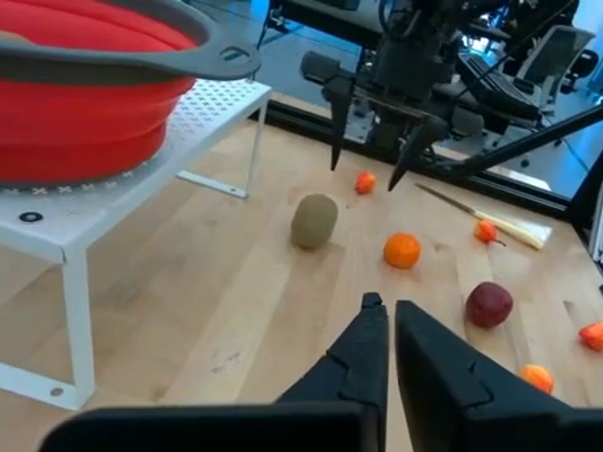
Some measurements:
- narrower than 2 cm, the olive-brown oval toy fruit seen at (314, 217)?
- No
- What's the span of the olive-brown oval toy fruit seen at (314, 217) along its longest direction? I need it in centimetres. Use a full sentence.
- The object referred to as the olive-brown oval toy fruit seen at (314, 217) is roughly 6.6 cm long.
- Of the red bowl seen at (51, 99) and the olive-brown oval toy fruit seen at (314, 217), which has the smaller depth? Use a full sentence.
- In this photo, of the red bowl seen at (51, 99) and the olive-brown oval toy fruit seen at (314, 217), the one closer to the camera is the red bowl.
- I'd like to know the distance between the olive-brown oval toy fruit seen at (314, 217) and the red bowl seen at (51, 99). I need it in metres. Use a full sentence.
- In the real scene, the olive-brown oval toy fruit seen at (314, 217) and the red bowl seen at (51, 99) are separated by 0.305 m, point to point.
